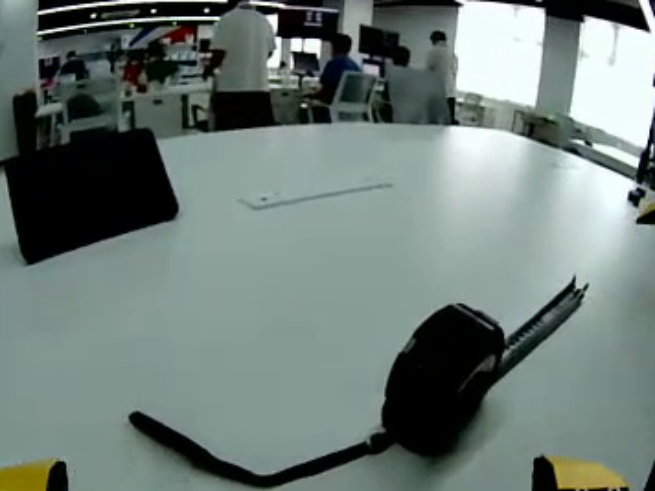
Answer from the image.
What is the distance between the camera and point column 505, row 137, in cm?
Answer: 162.7 cm, roughly.
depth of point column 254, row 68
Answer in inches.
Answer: 112.1 in, roughly.
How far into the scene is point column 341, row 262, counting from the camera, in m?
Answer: 0.448 m or so.
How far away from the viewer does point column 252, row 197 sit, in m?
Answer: Maybe 0.613 m.
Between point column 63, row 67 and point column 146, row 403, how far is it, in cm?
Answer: About 687.7 cm.
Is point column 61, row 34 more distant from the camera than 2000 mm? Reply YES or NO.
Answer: YES.
